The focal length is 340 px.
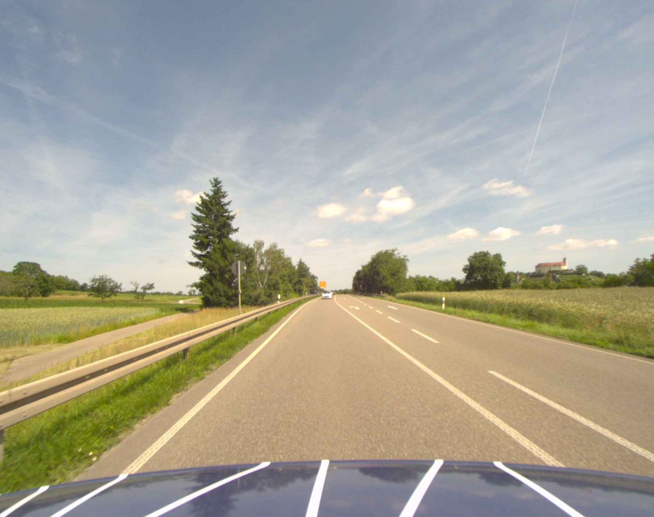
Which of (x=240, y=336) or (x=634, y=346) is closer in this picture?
(x=634, y=346)

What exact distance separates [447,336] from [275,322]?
807cm

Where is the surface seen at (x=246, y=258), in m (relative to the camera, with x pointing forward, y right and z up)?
(47.41, -11.41, -0.13)

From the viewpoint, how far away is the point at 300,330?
13.4 meters

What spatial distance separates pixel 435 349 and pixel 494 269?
64661 millimetres

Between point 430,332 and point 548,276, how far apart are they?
70511 millimetres

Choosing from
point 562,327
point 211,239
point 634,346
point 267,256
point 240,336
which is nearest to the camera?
point 634,346

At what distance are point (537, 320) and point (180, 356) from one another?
1589cm

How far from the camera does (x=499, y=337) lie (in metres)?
11.2

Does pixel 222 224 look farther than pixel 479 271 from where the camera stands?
No

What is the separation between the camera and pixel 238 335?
11894 millimetres

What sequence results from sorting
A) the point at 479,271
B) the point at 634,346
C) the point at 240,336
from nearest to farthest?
the point at 634,346 < the point at 240,336 < the point at 479,271

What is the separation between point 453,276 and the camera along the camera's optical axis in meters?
72.1

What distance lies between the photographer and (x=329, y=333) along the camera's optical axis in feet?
41.5

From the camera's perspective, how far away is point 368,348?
30.5 feet

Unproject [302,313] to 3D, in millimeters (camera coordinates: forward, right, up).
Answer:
(23912, -1757, -3948)

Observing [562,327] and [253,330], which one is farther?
[562,327]

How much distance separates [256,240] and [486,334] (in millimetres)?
53897

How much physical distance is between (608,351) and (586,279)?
2961 inches

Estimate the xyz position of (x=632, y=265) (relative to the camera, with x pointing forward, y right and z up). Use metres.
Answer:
(72.98, 65.72, -1.68)

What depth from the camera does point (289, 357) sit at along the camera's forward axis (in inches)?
321

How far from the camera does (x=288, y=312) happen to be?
2322cm

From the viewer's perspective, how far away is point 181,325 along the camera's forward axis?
22.0 meters
